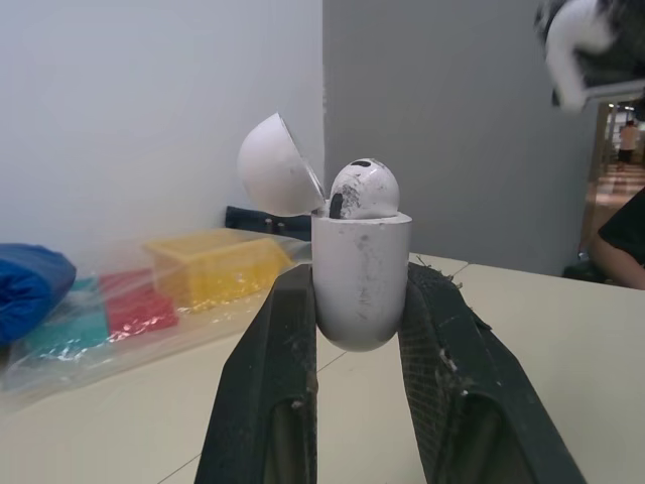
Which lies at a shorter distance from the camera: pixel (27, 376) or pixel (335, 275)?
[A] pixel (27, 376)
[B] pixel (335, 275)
[B] pixel (335, 275)
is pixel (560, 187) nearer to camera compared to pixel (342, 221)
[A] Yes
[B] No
[B] No
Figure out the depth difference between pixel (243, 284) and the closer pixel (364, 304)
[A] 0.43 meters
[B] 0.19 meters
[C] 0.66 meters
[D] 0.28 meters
[A] 0.43 meters
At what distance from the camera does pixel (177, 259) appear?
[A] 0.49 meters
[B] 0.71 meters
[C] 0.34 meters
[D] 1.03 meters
[A] 0.49 meters
